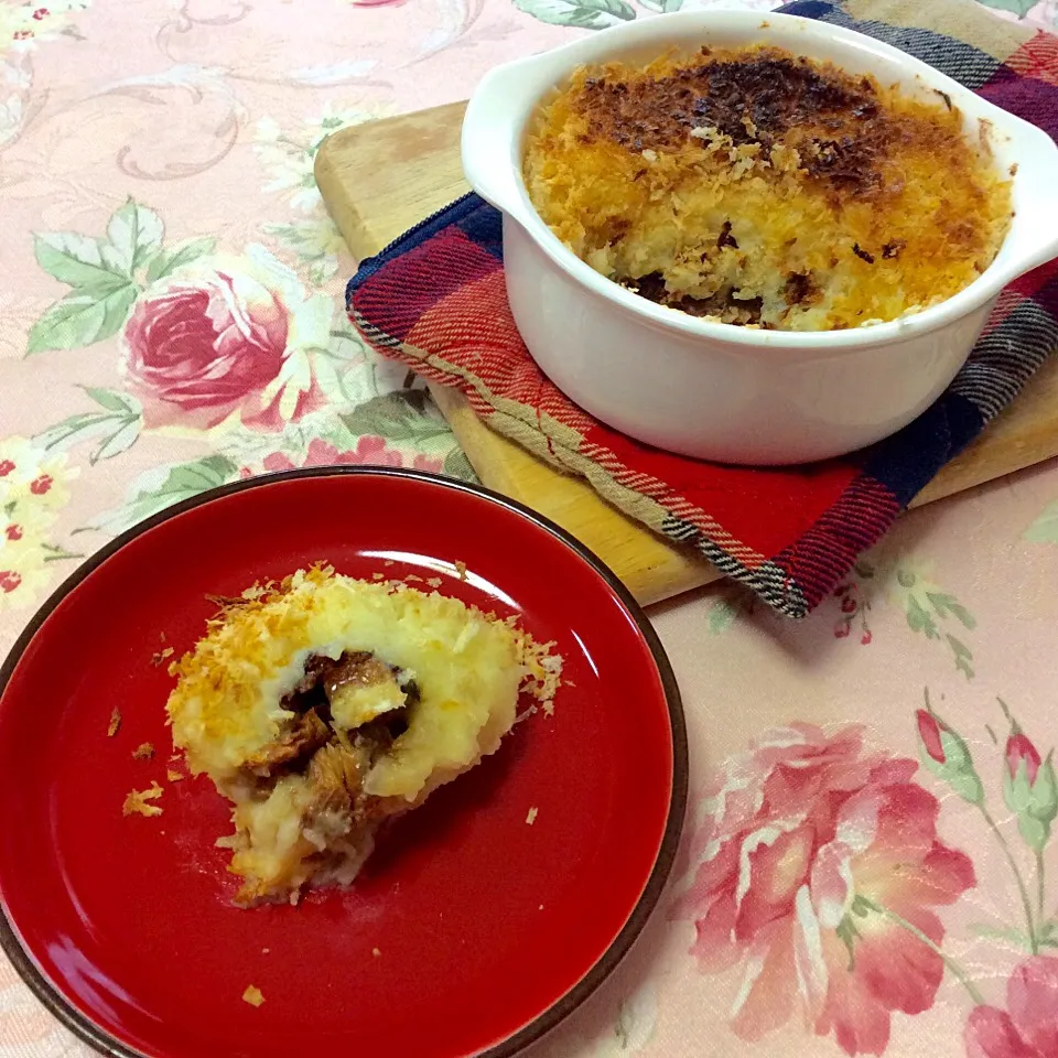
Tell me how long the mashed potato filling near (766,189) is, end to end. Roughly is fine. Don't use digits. Fifteen centimetres.
